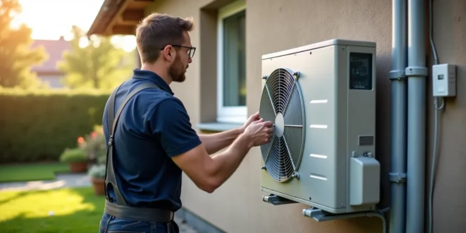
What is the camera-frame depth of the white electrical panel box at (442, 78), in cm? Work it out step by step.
Edges: (444, 63), (444, 96)
Actual size across the line of sight ≈ 15.2 cm
Size in the image = 96 − 63 = 33 px
Focal length ≈ 490 px
Depth = focal length × actual size ÷ size in the image = 490 × 15.2 ÷ 33 = 225.7 cm
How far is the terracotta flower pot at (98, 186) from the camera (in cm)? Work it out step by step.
Edges: (98, 177), (98, 195)
Actual size across the line of sight ≈ 33.4 cm
Size in the image = 195 − 177 = 18 px
Depth = focal length × actual size ÷ size in the image = 490 × 33.4 ÷ 18 = 909.2 cm
